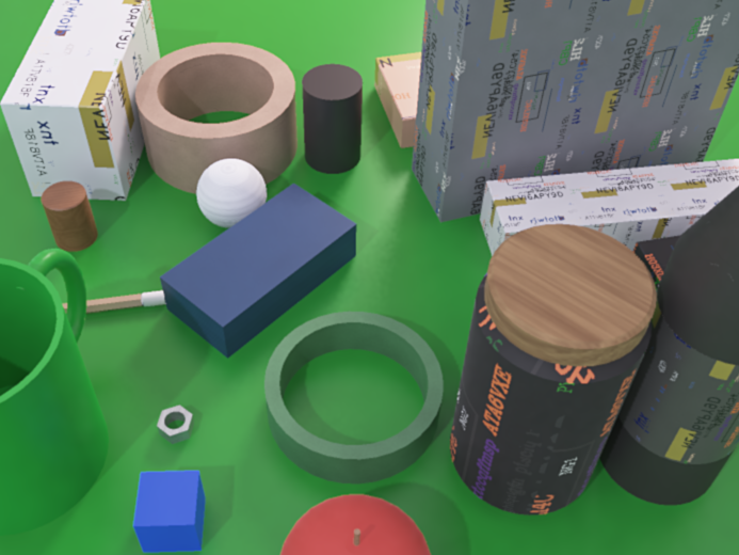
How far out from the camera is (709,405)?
1.202ft

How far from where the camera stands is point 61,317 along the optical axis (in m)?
0.37

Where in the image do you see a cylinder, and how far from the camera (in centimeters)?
(332,117), 55.1 centimeters

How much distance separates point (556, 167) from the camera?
0.55 metres

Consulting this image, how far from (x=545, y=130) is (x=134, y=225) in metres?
0.26

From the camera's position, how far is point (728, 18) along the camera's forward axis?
1.668 feet

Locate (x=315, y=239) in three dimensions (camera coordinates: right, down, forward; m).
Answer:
(-0.032, -0.022, 0.506)

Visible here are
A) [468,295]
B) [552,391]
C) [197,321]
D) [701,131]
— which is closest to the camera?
[552,391]

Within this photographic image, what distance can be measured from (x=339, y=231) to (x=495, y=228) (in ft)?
0.31

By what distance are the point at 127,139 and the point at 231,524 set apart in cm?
26.8

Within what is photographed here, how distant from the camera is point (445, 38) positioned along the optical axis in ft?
1.58

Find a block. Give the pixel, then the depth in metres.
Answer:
(259, 268), 0.489 metres

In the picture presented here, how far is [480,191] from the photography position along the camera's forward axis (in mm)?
547

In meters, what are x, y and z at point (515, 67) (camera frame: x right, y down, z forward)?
(0.080, -0.116, 0.483)

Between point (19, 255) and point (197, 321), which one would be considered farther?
point (19, 255)

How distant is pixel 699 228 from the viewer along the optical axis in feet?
1.12

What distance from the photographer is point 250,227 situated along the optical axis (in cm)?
51.0

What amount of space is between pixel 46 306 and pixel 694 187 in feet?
1.24

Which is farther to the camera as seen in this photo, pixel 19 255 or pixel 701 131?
pixel 701 131

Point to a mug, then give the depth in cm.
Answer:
(26, 429), 36.3 cm
